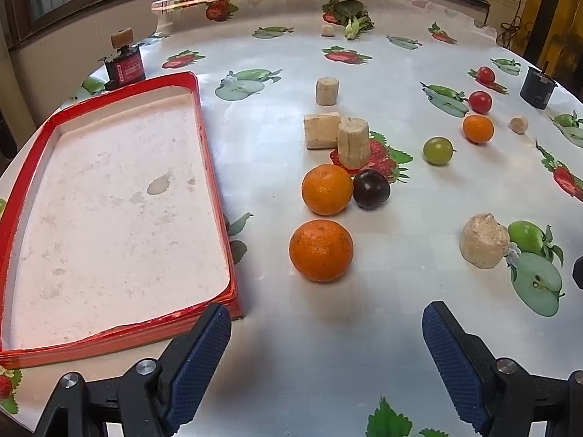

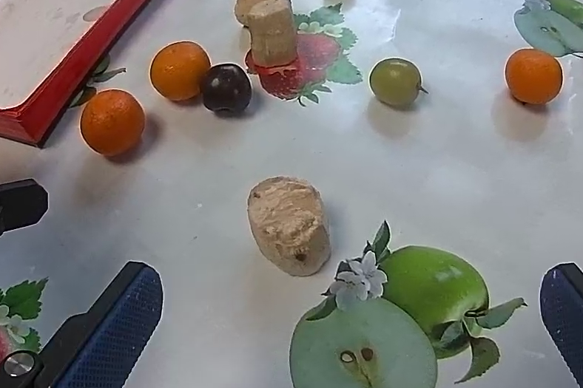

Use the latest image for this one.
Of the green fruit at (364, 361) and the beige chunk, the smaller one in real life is the beige chunk.
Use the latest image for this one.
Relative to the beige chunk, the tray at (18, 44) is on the left in the image.
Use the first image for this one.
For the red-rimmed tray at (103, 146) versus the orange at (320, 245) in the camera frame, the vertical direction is up.
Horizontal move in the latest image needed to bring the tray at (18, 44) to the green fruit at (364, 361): right.
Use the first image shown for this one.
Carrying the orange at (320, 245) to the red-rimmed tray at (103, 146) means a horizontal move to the left in the frame.
